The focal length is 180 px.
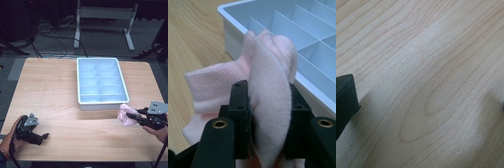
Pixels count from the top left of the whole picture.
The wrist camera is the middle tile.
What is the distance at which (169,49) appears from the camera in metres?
0.318

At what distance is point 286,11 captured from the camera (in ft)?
1.183

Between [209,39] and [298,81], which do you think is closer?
[298,81]

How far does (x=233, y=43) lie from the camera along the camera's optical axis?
28.6 cm

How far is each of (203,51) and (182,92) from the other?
0.097 metres

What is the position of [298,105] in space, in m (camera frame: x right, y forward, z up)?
(0.020, 0.076, -0.009)

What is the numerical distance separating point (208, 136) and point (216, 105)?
6.0cm

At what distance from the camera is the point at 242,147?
7.5 centimetres

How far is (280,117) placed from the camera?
2.88 inches

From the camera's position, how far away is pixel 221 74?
11.2 cm

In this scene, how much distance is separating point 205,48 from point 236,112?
0.280 m

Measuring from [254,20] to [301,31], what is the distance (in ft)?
0.273

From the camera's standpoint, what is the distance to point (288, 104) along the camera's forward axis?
0.241ft

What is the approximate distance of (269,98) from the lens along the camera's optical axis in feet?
0.248

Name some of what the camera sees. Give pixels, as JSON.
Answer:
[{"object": "pink cloth", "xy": [271, 78]}]

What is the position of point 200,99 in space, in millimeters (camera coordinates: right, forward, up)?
(-35, 122, -10)

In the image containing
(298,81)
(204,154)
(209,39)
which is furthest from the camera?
(209,39)

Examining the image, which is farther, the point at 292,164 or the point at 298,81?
the point at 298,81
